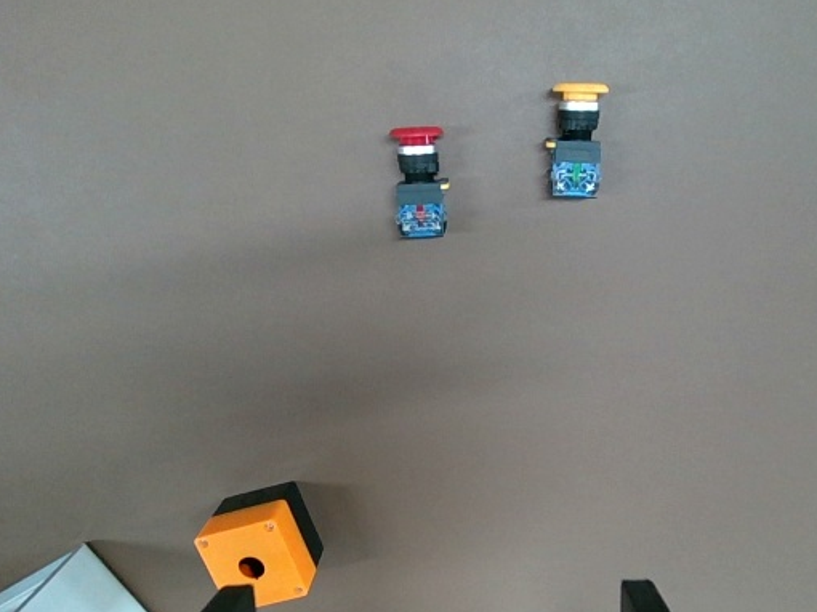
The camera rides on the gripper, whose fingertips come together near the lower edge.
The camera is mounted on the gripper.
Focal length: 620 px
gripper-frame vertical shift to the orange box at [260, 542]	12 cm down
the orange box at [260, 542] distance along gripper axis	33 cm
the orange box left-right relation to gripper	left
